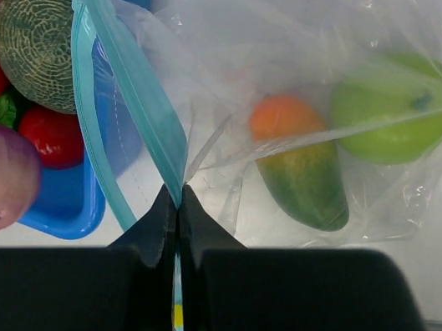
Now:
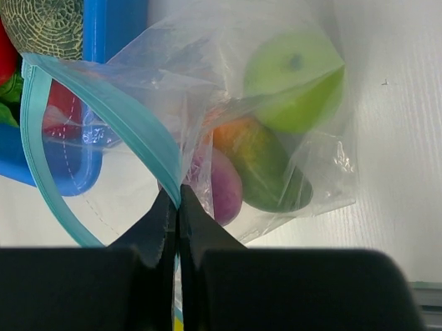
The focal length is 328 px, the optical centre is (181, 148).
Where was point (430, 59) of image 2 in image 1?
out of view
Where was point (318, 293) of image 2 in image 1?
on the gripper
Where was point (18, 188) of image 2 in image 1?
hidden
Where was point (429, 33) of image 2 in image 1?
out of view
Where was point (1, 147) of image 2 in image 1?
out of view
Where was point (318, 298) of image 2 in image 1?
on the gripper
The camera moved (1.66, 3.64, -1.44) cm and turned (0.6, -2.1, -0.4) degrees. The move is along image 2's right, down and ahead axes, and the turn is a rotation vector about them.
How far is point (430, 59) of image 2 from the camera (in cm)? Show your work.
Same point in image 1: out of view, so can't triangulate
Depth: about 26.2 cm
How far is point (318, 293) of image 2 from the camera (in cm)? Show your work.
Same point in image 1: it moves with the camera, so can't triangulate
Depth: about 3.1 cm
